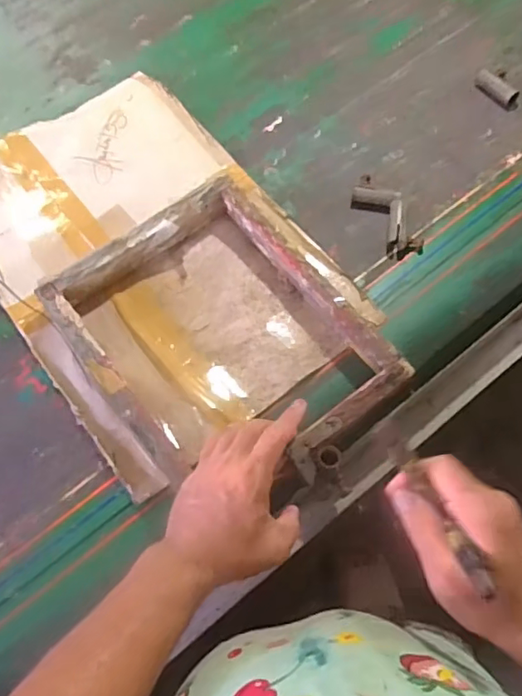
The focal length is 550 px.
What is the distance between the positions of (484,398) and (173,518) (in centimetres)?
130.3

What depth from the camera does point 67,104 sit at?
32.53 inches

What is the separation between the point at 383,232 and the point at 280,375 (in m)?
0.229

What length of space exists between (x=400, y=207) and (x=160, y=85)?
0.390m

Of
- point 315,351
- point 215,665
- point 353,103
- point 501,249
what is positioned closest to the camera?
point 215,665

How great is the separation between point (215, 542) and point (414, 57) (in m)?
0.733

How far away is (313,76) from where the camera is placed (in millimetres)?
817

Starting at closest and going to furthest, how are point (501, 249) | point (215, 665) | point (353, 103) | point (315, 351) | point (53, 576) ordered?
1. point (215, 665)
2. point (53, 576)
3. point (315, 351)
4. point (501, 249)
5. point (353, 103)

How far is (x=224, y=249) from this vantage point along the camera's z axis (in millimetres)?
686

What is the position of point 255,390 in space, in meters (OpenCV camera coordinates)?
(-0.007, 0.047, 0.607)

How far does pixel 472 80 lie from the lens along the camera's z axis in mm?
804

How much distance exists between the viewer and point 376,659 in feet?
1.139

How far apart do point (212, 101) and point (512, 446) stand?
1.241 meters

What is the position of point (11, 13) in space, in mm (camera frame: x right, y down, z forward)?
(-410, -548, 917)

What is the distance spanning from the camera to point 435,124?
0.775 m

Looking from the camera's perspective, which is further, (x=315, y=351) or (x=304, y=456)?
(x=315, y=351)

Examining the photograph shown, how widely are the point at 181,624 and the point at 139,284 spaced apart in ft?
1.303

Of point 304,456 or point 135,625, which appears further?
point 304,456

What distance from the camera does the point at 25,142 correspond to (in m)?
0.776

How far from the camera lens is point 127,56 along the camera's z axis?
860 mm

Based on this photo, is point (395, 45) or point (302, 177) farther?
point (395, 45)

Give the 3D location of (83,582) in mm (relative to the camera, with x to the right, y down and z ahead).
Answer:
(-176, 233, 539)

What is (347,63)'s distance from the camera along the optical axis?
82.1cm
